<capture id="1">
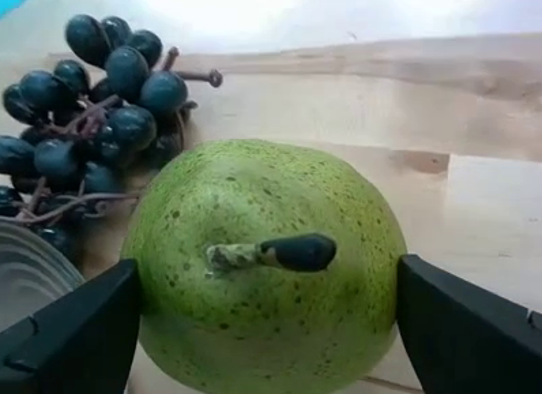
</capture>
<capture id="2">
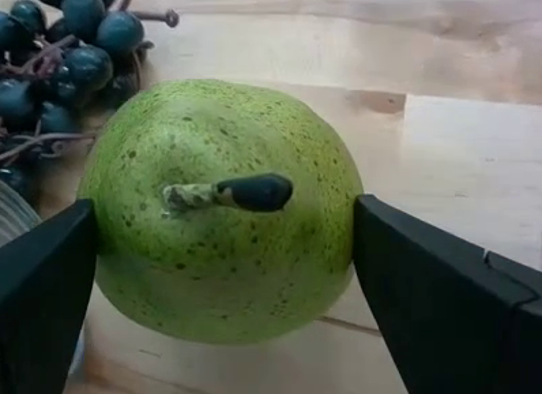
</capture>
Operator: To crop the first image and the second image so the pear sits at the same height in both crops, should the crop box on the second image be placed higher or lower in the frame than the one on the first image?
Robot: Higher
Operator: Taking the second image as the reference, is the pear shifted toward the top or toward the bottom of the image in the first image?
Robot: Toward the bottom
